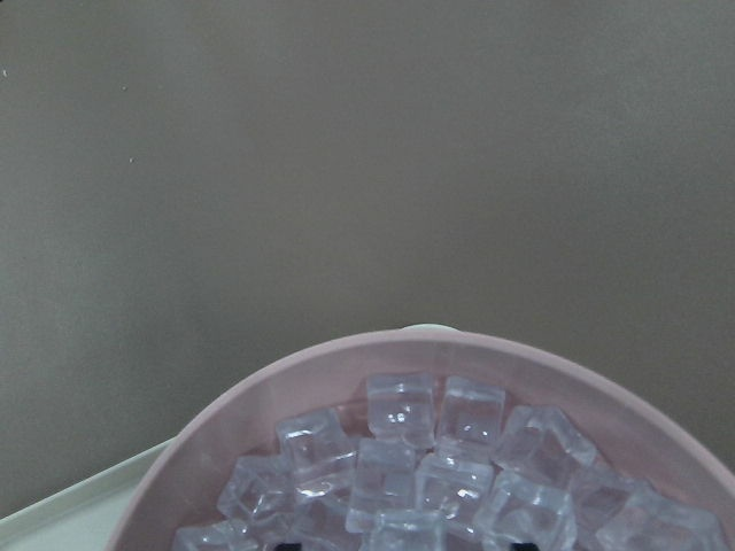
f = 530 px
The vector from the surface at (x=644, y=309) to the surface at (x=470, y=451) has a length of 11.8 centimetres.
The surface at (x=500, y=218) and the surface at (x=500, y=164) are 3.0 centimetres apart.
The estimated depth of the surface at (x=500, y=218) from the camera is 26.5 centimetres.
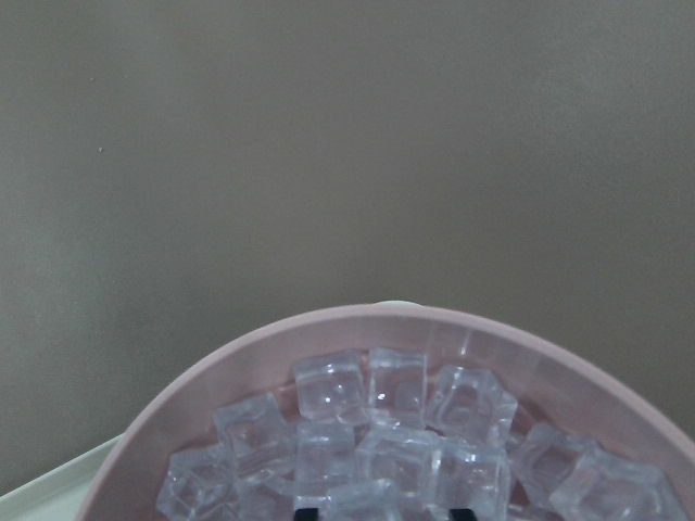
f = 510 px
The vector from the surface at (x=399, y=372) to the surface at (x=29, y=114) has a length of 33.6 centimetres.
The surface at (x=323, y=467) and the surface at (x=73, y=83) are 32.3 centimetres apart.
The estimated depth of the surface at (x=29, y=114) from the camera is 35.0 centimetres.
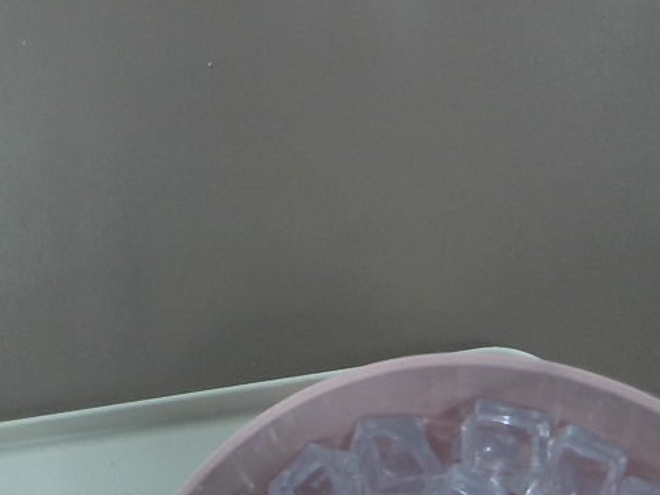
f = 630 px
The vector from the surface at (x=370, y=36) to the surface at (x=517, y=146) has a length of 10.1 centimetres.
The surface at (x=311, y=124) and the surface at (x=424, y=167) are 6.4 centimetres apart.
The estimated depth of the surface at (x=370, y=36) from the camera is 33.8 centimetres.
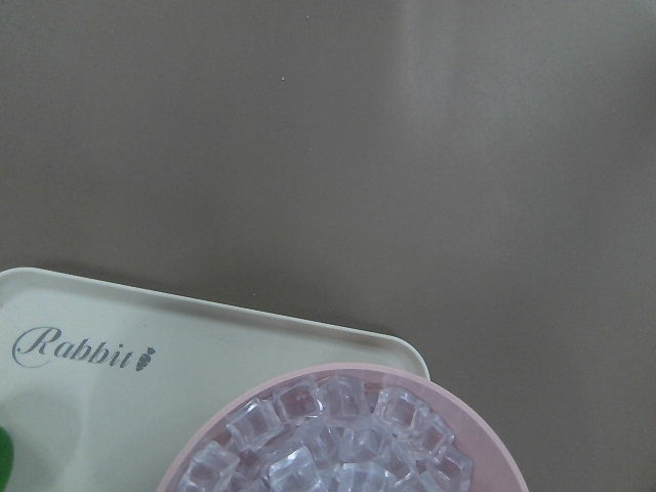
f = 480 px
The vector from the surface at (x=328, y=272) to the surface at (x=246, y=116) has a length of 13.4 centimetres.
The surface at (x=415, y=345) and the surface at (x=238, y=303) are 13.4 centimetres apart.
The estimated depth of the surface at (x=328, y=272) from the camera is 35.4 centimetres.
